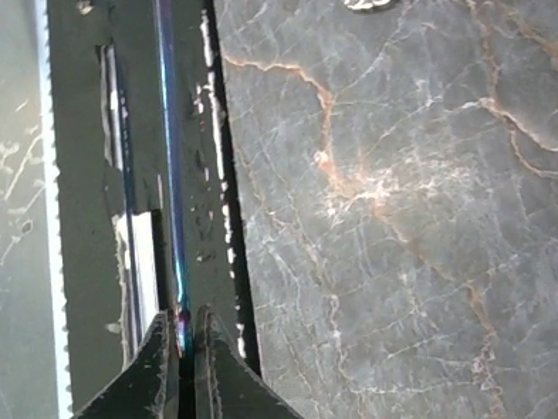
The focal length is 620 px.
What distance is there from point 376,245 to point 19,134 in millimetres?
246

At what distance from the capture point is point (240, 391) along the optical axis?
0.093 meters

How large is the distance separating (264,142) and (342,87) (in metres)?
0.041

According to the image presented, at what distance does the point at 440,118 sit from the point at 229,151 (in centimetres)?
9.6

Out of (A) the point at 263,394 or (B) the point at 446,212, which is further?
(B) the point at 446,212

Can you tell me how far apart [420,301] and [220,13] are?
16.7 cm

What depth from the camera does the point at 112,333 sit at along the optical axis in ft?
1.009

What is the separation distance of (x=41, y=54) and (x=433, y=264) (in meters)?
0.271

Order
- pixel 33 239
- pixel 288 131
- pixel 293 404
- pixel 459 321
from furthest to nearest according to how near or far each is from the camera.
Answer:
1. pixel 33 239
2. pixel 288 131
3. pixel 293 404
4. pixel 459 321

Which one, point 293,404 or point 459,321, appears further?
point 293,404

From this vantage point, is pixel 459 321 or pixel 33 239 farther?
pixel 33 239

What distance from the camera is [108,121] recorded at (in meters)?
0.329

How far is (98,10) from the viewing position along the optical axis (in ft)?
1.138

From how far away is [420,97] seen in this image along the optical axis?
24.4 centimetres

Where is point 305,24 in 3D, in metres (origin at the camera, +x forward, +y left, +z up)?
(0.276, -0.010, 0.079)

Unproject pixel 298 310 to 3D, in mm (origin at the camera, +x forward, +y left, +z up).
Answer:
(257, -8, -42)

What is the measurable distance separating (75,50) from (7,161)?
8.5 cm

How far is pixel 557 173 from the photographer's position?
0.216 meters

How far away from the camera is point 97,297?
31.7 centimetres

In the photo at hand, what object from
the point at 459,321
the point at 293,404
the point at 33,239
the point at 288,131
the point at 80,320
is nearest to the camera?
the point at 459,321

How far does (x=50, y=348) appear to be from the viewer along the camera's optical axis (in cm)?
33.1

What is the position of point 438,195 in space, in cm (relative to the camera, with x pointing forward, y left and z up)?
(23.4, -5.7, 0.5)

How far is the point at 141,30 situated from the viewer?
1.071 ft
